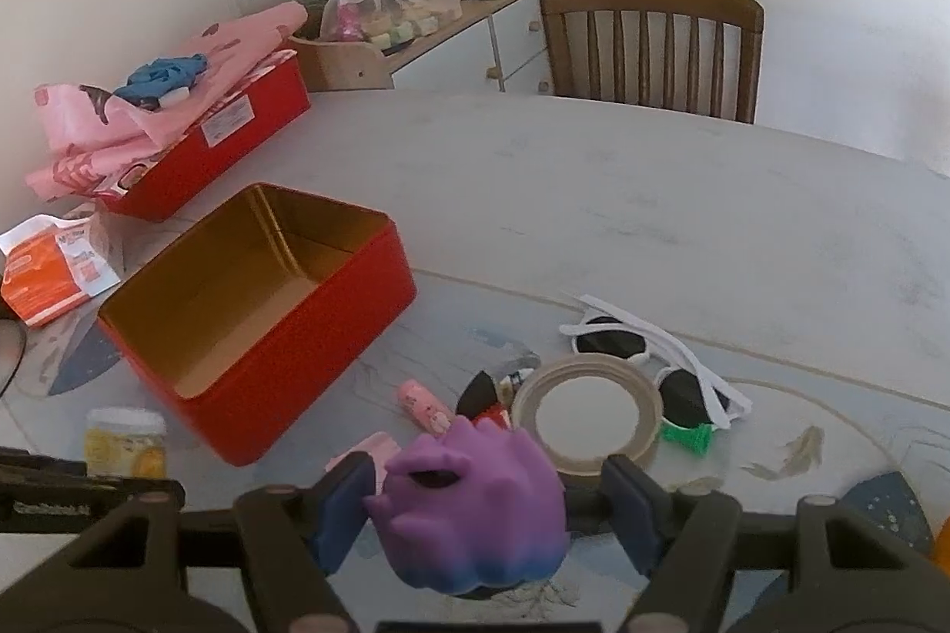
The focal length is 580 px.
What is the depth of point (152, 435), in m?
0.248
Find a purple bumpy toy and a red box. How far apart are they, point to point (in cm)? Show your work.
Purple bumpy toy: at (470, 512), depth ≈ 11.7 cm
Red box: at (265, 300), depth ≈ 43.4 cm
Difference in the image plane ≈ 18.5 cm
Depth difference = 43.4 - 11.7 = 31.7 cm
Distance = sqrt(difference in the image plane^2 + depth difference^2) = sqrt(18.5^2 + 31.7^2) = 36.7 cm
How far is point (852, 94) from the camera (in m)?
0.912
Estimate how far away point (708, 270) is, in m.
0.373
